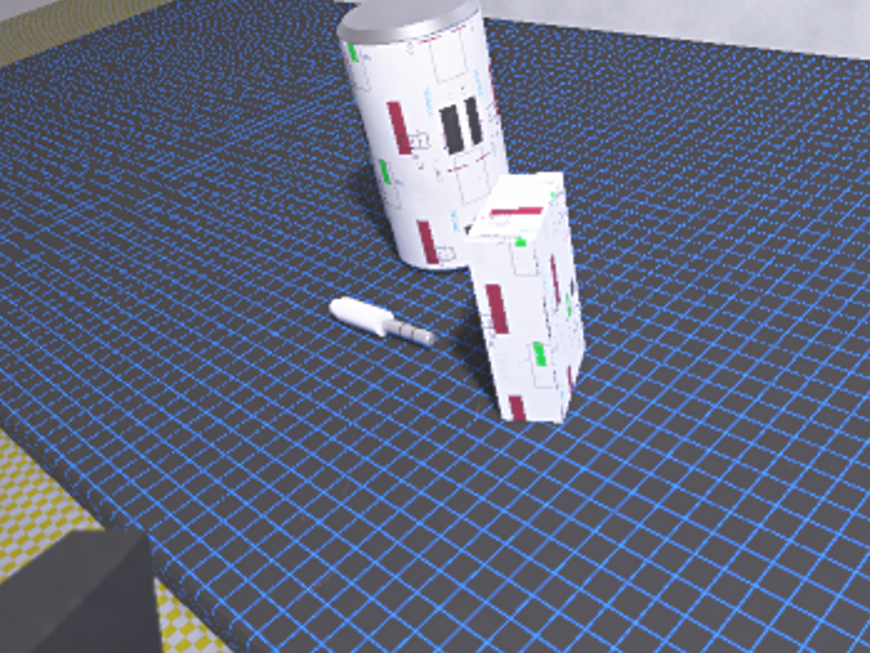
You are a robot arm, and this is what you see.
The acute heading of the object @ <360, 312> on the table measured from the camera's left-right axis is 41 deg.
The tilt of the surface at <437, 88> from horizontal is 90 deg.
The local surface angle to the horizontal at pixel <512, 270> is 90 deg.
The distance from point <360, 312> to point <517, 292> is 0.12 m.
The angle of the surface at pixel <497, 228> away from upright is 88 deg.
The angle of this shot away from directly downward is 56 deg.
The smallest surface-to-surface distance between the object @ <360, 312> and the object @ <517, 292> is 0.04 m.
